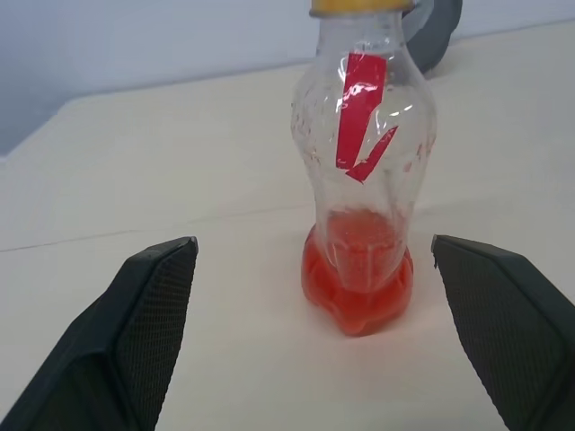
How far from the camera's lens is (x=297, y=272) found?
0.692ft

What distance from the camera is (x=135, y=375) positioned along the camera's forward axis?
6.4cm

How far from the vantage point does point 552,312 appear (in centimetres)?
6.1

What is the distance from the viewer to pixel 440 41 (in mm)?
415

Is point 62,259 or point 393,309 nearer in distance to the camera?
point 393,309

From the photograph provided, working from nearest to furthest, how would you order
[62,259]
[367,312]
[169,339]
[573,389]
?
[573,389]
[169,339]
[367,312]
[62,259]

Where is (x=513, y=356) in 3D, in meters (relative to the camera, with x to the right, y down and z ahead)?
(0.044, 0.027, 0.068)

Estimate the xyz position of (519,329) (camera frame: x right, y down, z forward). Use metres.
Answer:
(0.044, 0.021, 0.066)

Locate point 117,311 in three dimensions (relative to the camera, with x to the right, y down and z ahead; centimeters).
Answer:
(-3.0, 1.7, 6.2)

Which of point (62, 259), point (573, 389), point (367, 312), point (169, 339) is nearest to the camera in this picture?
point (573, 389)

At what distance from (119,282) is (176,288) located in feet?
0.058

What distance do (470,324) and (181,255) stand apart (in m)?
0.072

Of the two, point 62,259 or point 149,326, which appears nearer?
point 149,326

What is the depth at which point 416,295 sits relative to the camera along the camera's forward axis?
0.617ft

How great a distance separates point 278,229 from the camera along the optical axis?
0.245m

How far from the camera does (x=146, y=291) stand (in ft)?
0.224

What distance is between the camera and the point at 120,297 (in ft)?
0.215

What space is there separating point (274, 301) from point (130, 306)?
139mm

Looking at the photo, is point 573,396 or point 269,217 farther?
point 269,217

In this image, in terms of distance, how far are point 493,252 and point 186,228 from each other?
22.1 centimetres

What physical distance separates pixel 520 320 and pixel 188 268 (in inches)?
3.01

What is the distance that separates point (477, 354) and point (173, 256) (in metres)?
0.073

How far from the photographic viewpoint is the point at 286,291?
0.201 metres
